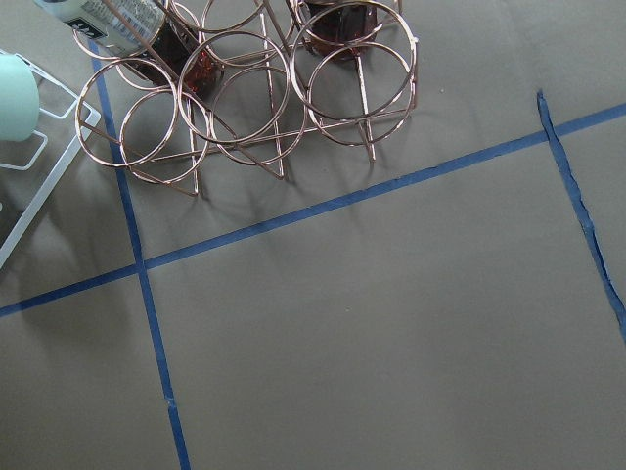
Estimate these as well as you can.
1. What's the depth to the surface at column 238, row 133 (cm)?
around 44.7 cm
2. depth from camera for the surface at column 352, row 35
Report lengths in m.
around 0.384 m
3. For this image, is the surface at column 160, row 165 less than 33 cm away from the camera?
no
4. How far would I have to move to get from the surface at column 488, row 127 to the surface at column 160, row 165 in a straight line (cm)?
around 31.6 cm
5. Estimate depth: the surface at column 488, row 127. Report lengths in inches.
around 15.7 in
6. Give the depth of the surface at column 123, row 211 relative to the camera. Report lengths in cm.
around 46.7 cm
